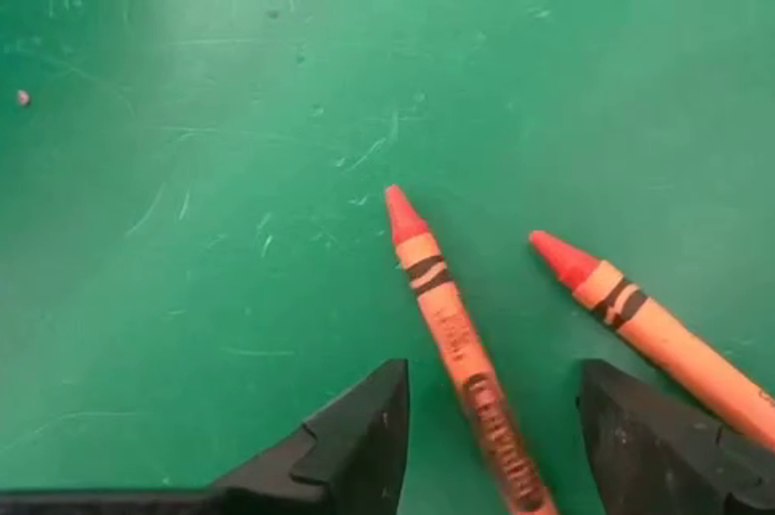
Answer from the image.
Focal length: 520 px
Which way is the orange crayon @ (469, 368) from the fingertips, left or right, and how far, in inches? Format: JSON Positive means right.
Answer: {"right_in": -0.2}
